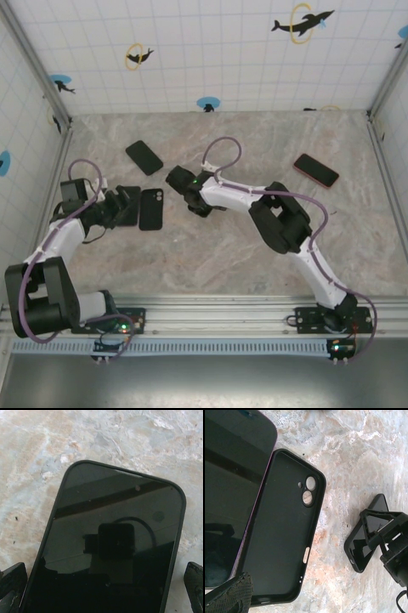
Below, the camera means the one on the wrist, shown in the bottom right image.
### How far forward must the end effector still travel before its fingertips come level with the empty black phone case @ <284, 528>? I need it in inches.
To be level with the empty black phone case @ <284, 528>, the gripper must still advance 3.5in.

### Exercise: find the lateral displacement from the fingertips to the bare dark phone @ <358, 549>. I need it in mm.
Measured left/right from the fingertips, the bare dark phone @ <358, 549> sits 48mm to the right.

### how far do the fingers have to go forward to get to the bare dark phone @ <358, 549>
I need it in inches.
Looking down the gripper's axis, the fingertips are behind the bare dark phone @ <358, 549> by 6.6in.

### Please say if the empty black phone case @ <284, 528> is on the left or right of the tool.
Measured against the claw, the empty black phone case @ <284, 528> lies left.

